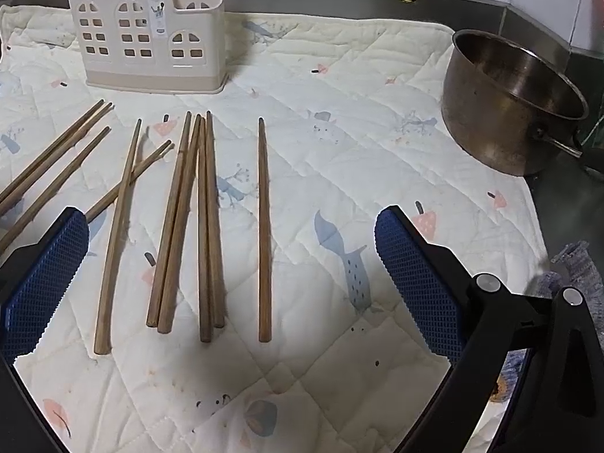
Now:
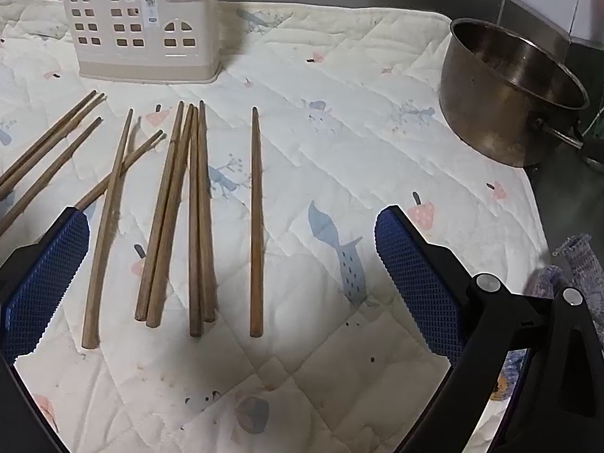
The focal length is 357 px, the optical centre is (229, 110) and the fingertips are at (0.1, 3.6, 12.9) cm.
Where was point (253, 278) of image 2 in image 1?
[262, 285]
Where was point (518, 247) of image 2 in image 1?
[517, 254]
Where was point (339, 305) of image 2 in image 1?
[345, 311]
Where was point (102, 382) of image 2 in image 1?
[114, 387]
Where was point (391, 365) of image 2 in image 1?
[394, 369]
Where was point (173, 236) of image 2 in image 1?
[183, 244]
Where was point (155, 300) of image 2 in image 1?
[166, 307]
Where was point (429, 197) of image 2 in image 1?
[431, 206]
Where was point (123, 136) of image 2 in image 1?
[132, 145]
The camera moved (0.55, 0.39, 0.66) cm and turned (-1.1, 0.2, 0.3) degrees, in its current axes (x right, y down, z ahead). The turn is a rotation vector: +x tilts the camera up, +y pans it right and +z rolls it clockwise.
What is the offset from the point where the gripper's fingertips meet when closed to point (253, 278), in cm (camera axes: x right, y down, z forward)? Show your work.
Same point in image 1: (262, 285)
Lens distortion: too large to triangulate
Depth ~ 21.3 cm
Right of the camera ~ 1.6 cm
Down from the camera ~ 10.9 cm
Offset = (right, down, depth) - fingertips = (1.6, 10.9, 21.3) - (0.1, 3.6, 12.9) = (1.5, 7.3, 8.4) cm
Is that point where the fingertips would close? no
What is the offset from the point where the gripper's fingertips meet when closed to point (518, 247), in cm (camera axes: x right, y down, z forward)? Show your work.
Same point in image 1: (517, 254)
Lens distortion: too large to triangulate
Depth ~ 19.9 cm
Right of the camera ~ 23.2 cm
Down from the camera ~ 11.0 cm
Offset = (right, down, depth) - fingertips = (23.2, 11.0, 19.9) - (0.1, 3.6, 12.9) = (23.1, 7.4, 7.0) cm
Is that point where the fingertips would close? no
